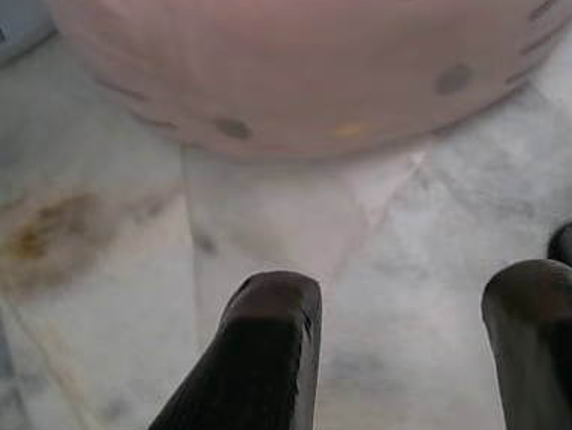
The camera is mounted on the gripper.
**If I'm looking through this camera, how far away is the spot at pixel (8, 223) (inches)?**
About 29.0 inches

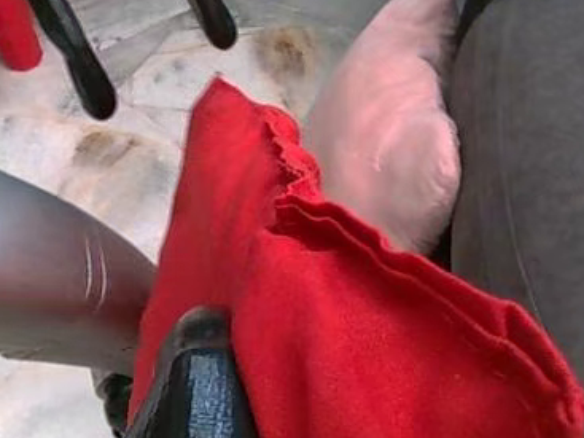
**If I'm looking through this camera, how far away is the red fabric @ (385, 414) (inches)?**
About 2.4 inches

